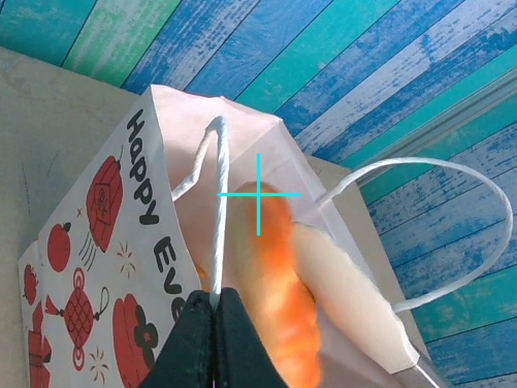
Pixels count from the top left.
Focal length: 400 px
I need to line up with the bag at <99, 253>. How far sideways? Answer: left: 2.7 in
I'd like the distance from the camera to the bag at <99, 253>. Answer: approx. 9.8 in
